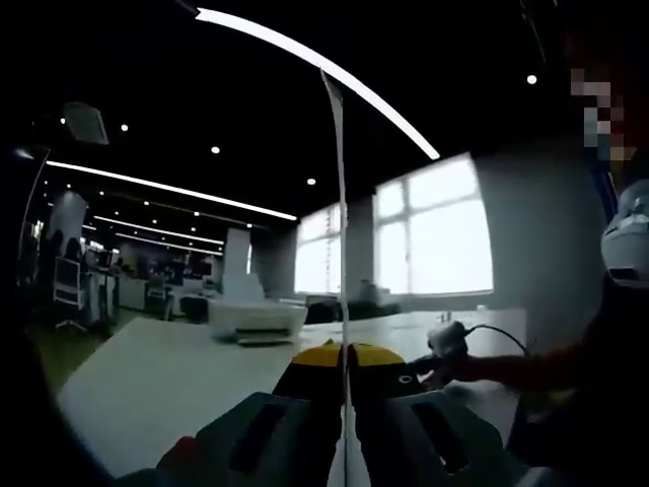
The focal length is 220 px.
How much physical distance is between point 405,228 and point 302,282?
107.95 inches

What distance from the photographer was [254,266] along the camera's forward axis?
20.224ft

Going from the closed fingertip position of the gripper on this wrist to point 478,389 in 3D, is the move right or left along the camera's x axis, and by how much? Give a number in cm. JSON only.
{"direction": "right", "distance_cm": 29.2}

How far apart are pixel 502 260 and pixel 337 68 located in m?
2.583

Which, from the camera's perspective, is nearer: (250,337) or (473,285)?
(250,337)

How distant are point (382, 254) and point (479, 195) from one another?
5.623 ft

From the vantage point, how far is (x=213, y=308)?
677 mm

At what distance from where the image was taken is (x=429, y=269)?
2709 mm

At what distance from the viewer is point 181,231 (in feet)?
15.717

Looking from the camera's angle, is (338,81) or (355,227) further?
(355,227)

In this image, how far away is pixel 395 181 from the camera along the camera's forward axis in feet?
10.976

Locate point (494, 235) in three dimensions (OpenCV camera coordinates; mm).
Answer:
(1828, -101, 2100)

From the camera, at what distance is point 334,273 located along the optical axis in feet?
13.286

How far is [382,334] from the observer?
3.437ft

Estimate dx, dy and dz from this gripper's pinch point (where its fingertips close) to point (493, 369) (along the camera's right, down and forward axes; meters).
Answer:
(0.311, 0.206, 0.173)

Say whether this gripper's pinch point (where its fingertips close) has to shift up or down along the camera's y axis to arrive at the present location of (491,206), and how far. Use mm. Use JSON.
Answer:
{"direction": "up", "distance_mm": 520}

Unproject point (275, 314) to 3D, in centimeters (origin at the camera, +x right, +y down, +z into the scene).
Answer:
(-28.3, 29.4, 84.0)

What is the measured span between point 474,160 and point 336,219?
2.776m

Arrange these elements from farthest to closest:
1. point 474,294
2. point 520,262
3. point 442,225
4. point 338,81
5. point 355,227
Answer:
point 355,227
point 442,225
point 474,294
point 520,262
point 338,81

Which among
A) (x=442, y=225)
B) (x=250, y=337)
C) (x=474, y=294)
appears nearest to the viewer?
(x=250, y=337)

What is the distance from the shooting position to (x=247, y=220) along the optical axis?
5379 mm

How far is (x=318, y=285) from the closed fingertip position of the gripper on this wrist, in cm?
431.2

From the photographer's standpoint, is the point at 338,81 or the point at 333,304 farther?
the point at 333,304

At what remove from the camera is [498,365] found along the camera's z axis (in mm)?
297

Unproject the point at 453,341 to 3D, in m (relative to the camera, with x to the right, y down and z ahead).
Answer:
(0.212, 0.184, 0.337)

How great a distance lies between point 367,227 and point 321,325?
2.475 metres

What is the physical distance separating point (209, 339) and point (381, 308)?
227.0 cm
